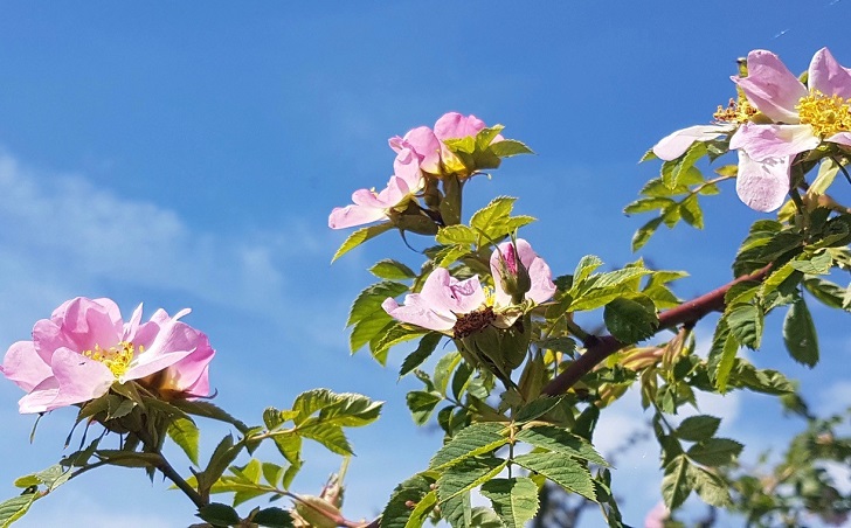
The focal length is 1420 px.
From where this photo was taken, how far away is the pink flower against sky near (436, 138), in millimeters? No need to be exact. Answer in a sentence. It's about 420 millimetres away.
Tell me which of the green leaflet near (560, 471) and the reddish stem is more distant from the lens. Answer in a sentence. The reddish stem is further away.
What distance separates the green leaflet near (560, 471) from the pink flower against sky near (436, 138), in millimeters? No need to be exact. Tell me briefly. approx 130 millimetres
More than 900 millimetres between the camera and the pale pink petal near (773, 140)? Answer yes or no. No.
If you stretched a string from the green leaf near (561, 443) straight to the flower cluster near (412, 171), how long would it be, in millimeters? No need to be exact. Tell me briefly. About 111 millimetres apart.
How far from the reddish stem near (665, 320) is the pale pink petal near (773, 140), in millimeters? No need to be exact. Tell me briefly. roughly 73 millimetres
